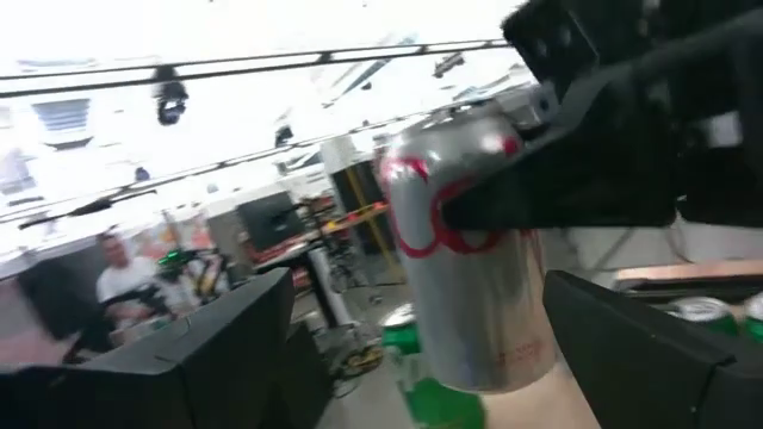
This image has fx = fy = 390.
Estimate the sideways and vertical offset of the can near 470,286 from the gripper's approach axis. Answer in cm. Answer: right: 2.5 centimeters, then down: 2.5 centimeters
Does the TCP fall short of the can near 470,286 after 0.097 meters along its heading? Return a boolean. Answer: false
